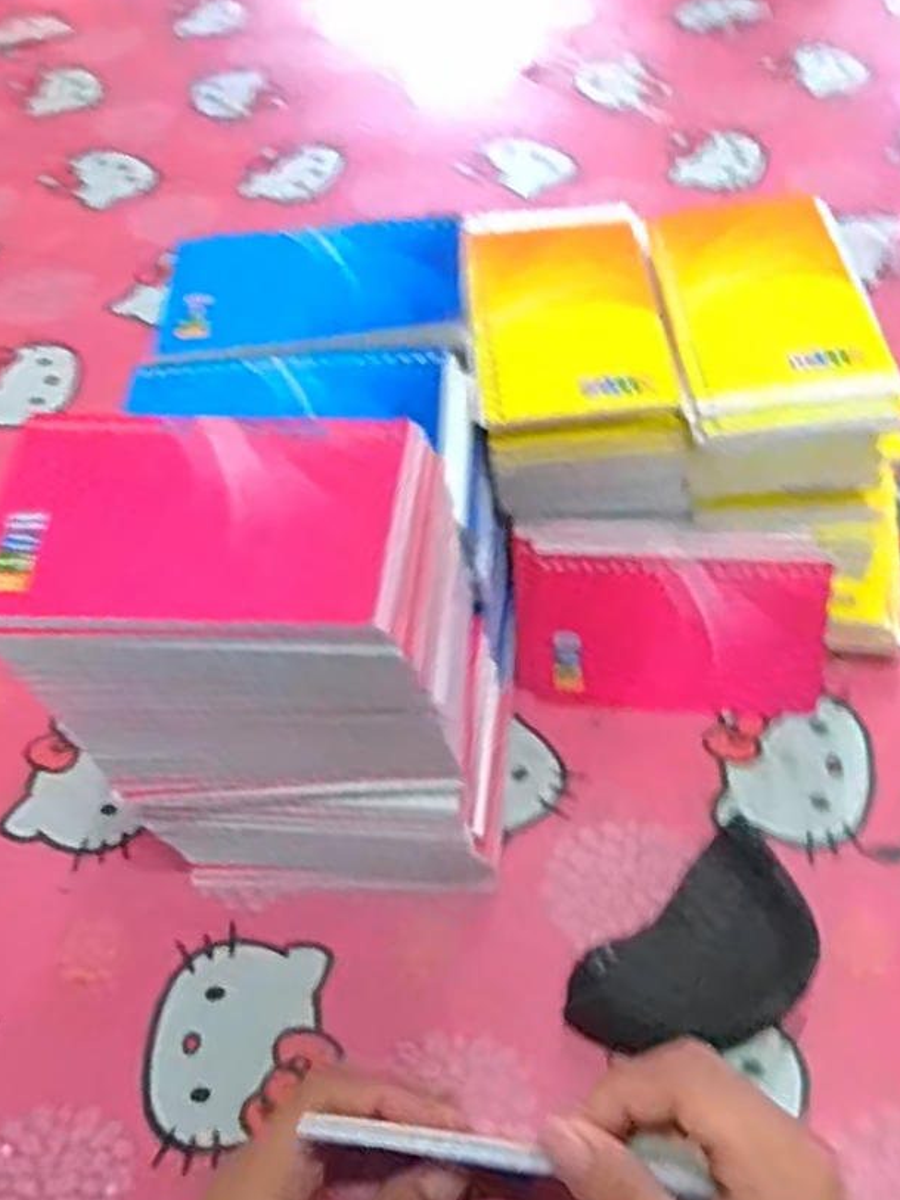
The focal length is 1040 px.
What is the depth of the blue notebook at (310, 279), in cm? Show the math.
Edges: (165, 293), (461, 281)
Physical size ~ 12.9 cm
Apparent size = sqrt((461 - 165)**2 + (293 - 281)**2) = 296 px
Distance from the camera = focal length * physical size / apparent size = 1040 * 12.9 / 296 = 45.3 cm
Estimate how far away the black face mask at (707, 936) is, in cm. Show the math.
Edges: (587, 1040), (778, 858)
Physical size ~ 10.4 cm
Apparent size = sqrt((778 - 587)**2 + (1040 - 858)**2) = 264 px
Distance from the camera = focal length * physical size / apparent size = 1040 * 10.4 / 264 = 41.0 cm
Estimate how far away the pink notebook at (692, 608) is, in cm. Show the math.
Edges: (514, 607), (827, 629)
Physical size ~ 14.3 cm
Apparent size = sqrt((827 - 514)**2 + (629 - 607)**2) = 314 px
Distance from the camera = focal length * physical size / apparent size = 1040 * 14.3 / 314 = 47.4 cm
